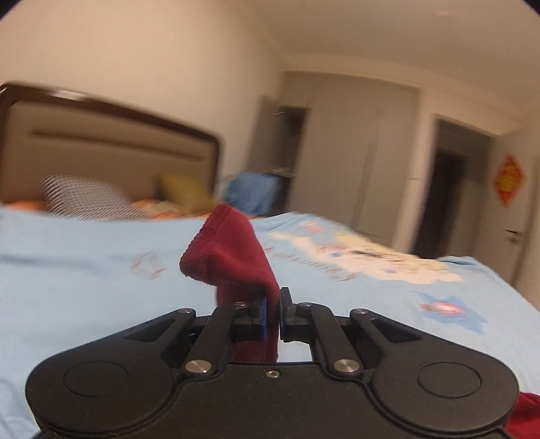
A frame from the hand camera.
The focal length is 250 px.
Estimate depth: the surface at (313, 225). Approx. 1.47 m.
Length of the straight line joining the surface at (420, 47) and the surface at (336, 82)? Approx. 1.11 m.
What's the z-distance of the surface at (437, 311) from the camera? Approx. 0.61 m.
Which one is deeper in the image, the surface at (420, 47) or the surface at (319, 83)? The surface at (319, 83).
Now find how far the surface at (437, 311) is from the surface at (319, 83). Approx. 2.84 m.
Report the depth value at the surface at (388, 74). Approx. 2.28 m.
